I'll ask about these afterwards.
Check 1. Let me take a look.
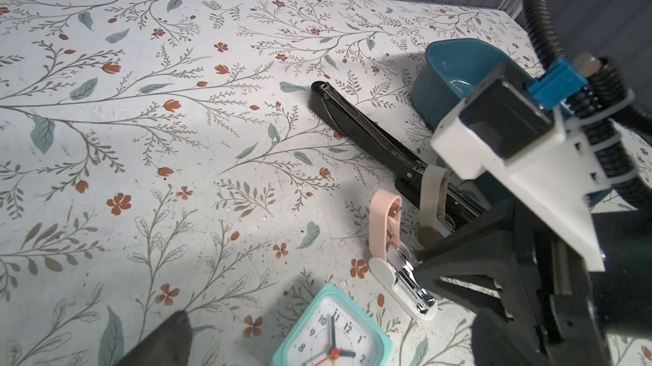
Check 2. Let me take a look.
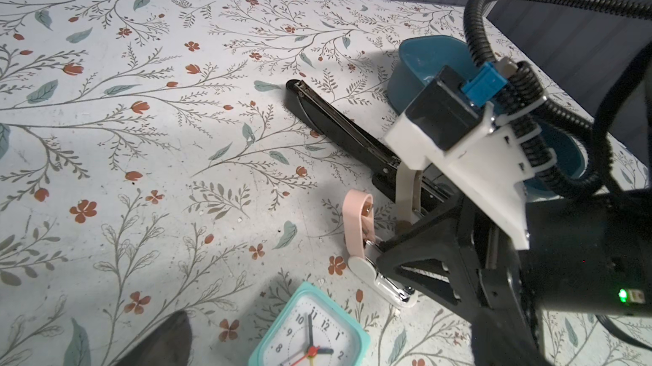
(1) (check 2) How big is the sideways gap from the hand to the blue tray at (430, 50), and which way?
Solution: 0.153 meters right.
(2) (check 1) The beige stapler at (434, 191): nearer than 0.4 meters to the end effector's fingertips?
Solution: Yes.
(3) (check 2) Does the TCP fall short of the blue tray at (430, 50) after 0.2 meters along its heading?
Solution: Yes.
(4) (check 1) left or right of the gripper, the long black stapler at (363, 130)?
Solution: Right.
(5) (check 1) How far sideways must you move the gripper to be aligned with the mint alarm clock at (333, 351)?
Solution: 0.003 meters right.
